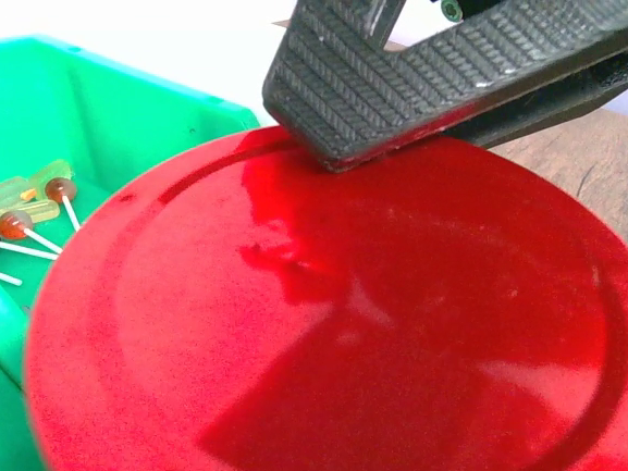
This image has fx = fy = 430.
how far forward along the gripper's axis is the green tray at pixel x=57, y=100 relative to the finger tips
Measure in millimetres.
About 172 millimetres
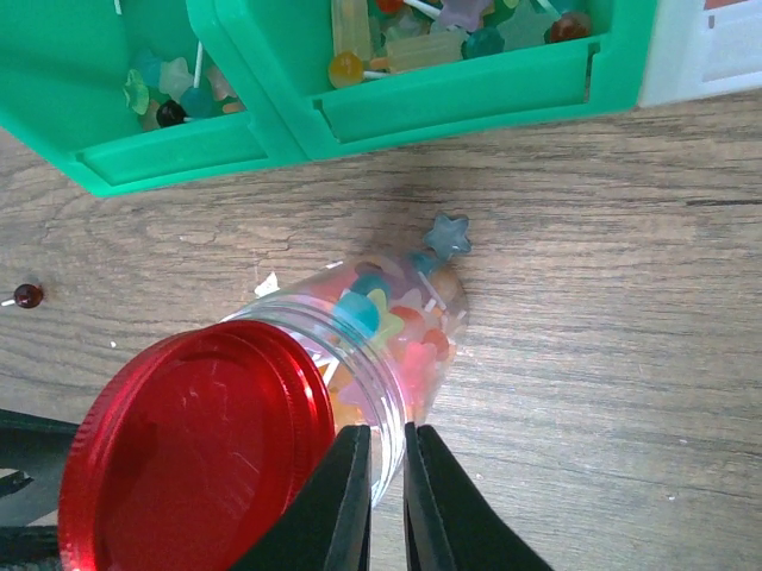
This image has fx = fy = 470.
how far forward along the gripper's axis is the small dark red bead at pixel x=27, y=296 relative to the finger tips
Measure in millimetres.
About 189 millimetres
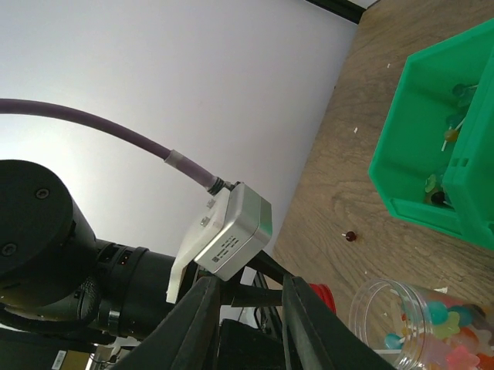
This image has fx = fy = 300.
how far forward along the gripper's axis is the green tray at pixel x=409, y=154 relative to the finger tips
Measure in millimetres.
About 258 millimetres
